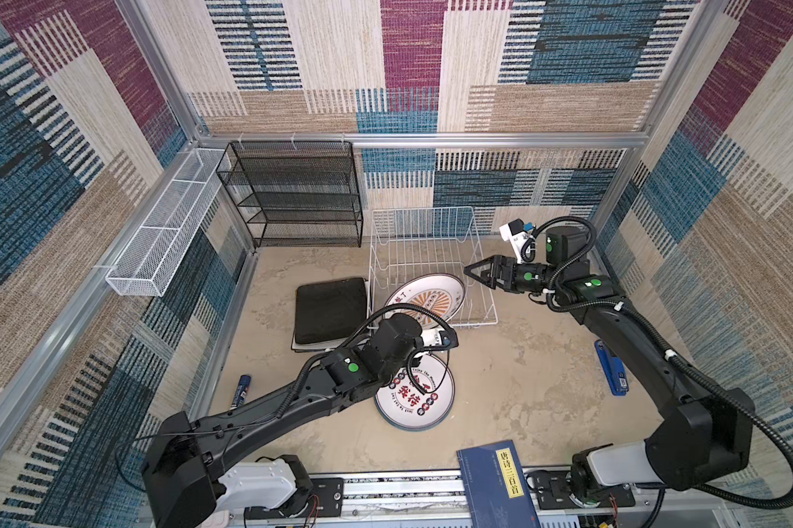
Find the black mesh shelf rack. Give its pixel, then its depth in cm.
(290, 194), 111.4 cm
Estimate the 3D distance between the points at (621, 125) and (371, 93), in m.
0.672
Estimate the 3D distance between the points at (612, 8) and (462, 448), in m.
1.008
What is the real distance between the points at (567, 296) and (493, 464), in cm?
43.4
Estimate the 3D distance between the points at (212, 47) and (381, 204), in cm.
57.8
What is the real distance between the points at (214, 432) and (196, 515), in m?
0.104
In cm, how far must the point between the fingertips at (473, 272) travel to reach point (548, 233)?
18.8
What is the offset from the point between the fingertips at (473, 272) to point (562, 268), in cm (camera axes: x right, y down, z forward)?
12.2, -0.6, -16.6
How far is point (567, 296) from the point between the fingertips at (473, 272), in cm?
22.6
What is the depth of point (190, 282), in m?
0.922
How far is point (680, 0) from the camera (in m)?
0.745
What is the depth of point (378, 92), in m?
0.872
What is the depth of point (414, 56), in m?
0.811
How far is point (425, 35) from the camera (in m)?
0.778
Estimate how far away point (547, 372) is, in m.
0.924
